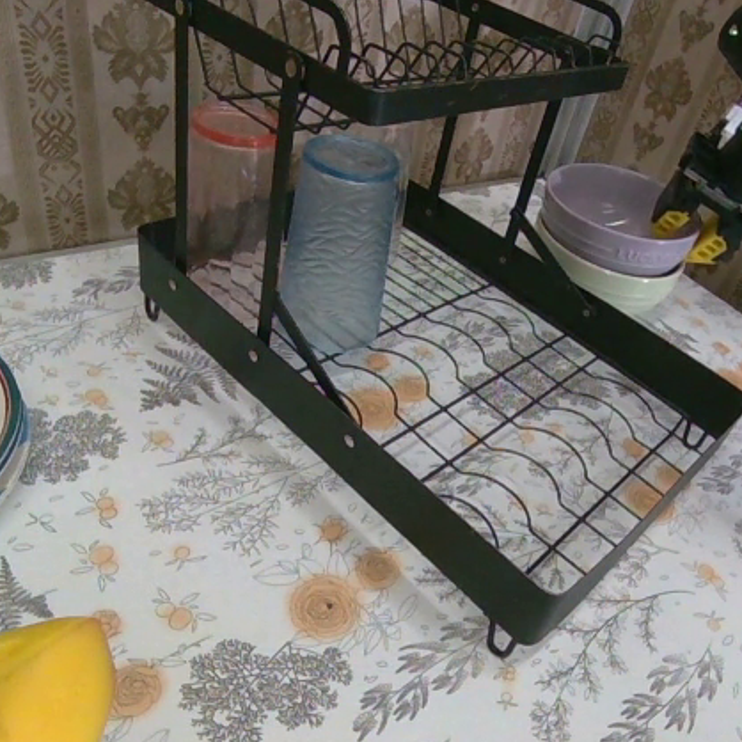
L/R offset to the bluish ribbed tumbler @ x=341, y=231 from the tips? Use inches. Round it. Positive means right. -3
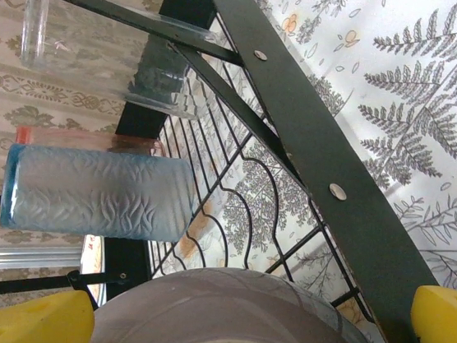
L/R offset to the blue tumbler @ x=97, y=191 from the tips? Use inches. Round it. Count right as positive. -5
